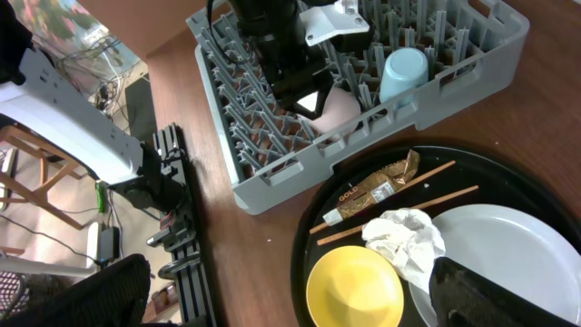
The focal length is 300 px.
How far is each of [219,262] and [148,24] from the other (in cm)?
68.8

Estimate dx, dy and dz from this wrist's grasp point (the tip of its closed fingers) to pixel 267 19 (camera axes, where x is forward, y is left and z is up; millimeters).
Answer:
(178, 19, 168)

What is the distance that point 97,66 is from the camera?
227.6cm

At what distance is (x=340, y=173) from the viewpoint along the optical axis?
1.555 ft

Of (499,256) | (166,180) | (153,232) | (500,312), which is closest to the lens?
(500,312)

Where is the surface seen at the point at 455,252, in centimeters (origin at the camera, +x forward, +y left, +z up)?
(38.3, -21.9, -11.7)

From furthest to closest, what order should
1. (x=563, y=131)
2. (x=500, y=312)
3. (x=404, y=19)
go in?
(x=404, y=19) > (x=563, y=131) > (x=500, y=312)

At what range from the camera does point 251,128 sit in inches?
23.22

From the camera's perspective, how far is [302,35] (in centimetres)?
31.0

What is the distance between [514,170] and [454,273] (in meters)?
0.396

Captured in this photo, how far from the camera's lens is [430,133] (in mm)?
468

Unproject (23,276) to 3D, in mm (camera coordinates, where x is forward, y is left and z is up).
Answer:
(1422, 1289, -554)

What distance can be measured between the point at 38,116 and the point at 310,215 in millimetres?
369

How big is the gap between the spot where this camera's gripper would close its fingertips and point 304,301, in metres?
0.368

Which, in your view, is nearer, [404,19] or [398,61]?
[398,61]

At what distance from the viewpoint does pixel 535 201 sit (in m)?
0.373

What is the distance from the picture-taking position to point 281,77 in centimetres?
32.5

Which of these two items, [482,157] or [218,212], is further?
[218,212]

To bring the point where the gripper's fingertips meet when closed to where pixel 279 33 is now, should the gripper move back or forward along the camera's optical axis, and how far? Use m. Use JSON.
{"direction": "forward", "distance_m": 0.192}

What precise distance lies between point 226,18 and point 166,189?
44.6 cm

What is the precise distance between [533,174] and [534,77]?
6.48 inches

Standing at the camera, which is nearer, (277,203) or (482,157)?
(482,157)

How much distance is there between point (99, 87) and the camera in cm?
239.1

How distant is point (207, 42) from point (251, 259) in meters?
0.520

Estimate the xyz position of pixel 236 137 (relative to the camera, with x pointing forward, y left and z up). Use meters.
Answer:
(0.601, 0.105, 0.051)

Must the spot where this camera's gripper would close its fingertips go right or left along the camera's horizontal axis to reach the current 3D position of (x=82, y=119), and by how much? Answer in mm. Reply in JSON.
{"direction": "left", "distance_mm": 247}

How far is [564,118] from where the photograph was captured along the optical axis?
0.413m
